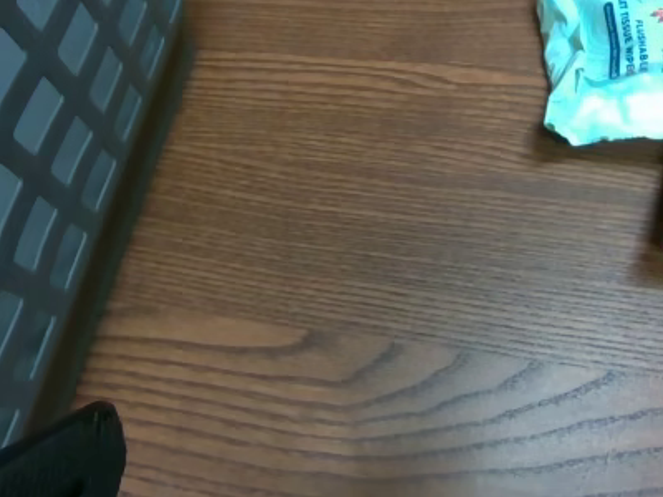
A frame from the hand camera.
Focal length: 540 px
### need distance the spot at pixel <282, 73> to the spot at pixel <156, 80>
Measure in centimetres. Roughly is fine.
approx. 7 centimetres

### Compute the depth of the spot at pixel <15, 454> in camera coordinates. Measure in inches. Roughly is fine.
approx. 3 inches

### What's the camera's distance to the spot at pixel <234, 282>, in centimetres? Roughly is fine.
approx. 27 centimetres

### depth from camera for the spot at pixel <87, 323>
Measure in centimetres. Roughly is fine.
approx. 26 centimetres

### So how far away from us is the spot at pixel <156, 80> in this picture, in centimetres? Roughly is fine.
approx. 28 centimetres

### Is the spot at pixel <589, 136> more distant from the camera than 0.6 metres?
no

